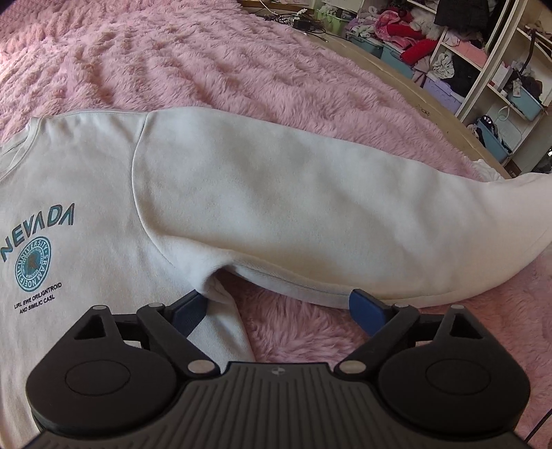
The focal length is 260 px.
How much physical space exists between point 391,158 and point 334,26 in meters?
2.08

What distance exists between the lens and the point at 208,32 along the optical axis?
0.43 m

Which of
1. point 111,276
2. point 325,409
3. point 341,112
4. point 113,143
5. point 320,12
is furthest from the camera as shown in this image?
point 320,12

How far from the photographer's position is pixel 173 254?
14.5cm

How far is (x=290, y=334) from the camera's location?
0.14 metres

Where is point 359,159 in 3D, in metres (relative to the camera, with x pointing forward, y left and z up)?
(0.220, -0.076, 0.066)

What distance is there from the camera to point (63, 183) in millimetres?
161

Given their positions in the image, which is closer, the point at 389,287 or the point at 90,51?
the point at 389,287

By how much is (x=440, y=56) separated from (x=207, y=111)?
1.65m

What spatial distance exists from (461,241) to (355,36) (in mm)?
1933

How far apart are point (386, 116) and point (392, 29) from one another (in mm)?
1675

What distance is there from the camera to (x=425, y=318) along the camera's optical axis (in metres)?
0.09

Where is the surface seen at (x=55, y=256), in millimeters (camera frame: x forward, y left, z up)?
(133, 157, -18)

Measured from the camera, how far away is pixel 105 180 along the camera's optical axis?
17.0 cm

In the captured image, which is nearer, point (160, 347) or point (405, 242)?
point (160, 347)

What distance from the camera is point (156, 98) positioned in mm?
243

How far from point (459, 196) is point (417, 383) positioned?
24.3cm

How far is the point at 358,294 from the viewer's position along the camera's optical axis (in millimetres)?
128

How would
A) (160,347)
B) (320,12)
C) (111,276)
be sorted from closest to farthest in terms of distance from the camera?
(160,347), (111,276), (320,12)

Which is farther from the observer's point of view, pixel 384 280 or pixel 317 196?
pixel 317 196

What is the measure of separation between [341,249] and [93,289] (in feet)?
0.54

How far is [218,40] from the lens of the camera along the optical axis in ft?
1.30

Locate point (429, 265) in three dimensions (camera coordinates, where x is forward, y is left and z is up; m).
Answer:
(0.171, -0.117, -0.025)
